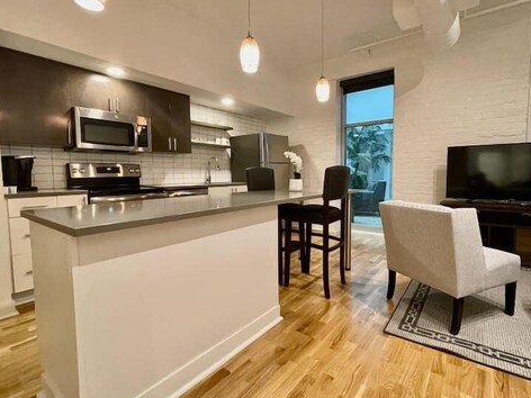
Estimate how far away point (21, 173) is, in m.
2.357
